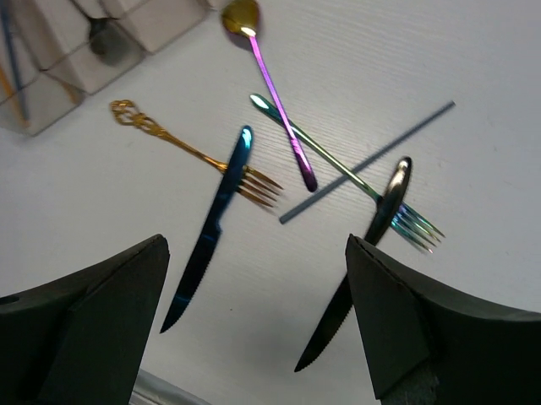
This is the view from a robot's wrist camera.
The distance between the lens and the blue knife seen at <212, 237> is 31.7 cm.
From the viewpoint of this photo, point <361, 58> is 30.7 cm away.
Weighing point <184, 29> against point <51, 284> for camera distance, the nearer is point <51, 284>.
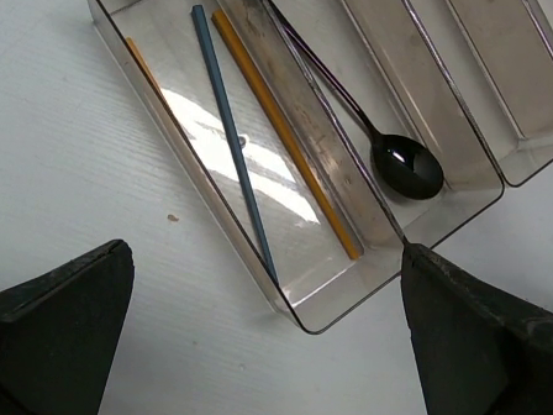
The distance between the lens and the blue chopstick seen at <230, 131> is 31.3 cm.
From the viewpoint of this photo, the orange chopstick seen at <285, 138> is 32.4 cm away.
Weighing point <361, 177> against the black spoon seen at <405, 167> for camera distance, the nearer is point <361, 177>.
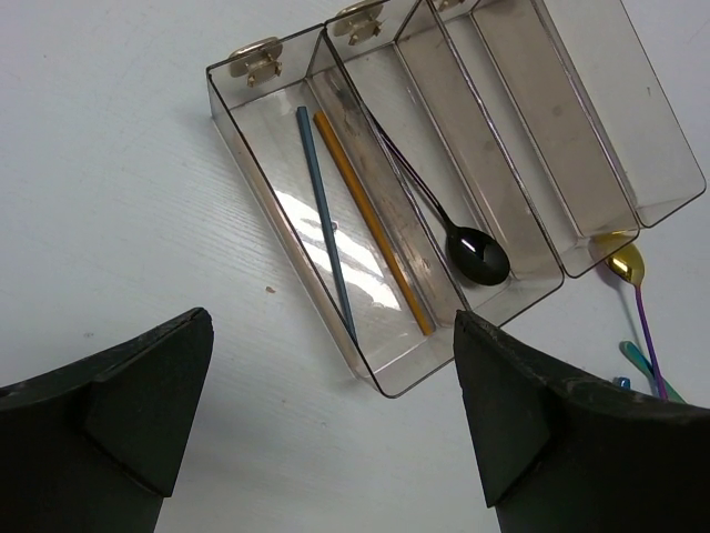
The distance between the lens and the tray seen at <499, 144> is 30.2 cm.
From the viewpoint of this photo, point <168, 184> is 30.1 cm away.
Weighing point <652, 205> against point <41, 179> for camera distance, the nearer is point <41, 179>.
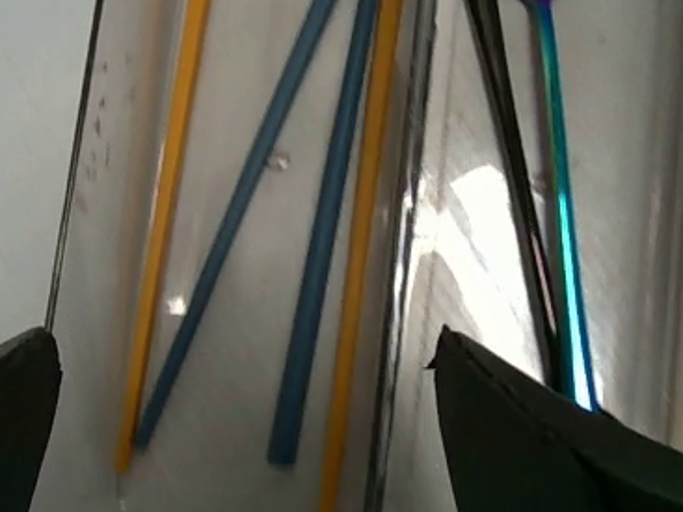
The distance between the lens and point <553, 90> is 21.6 cm.
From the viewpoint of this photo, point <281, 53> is 22.9 cm away.
